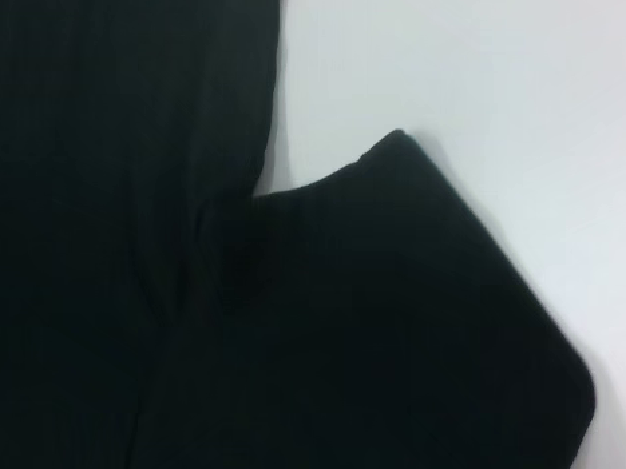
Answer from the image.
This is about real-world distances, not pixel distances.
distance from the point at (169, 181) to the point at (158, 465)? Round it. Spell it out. eleven centimetres
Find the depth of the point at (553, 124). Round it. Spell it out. twenty-seven centimetres
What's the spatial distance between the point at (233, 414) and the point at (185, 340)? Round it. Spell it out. four centimetres
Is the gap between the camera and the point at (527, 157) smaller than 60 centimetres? yes
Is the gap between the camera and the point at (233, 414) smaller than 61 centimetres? yes
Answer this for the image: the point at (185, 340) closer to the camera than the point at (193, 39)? yes
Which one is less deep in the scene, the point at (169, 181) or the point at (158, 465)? the point at (158, 465)
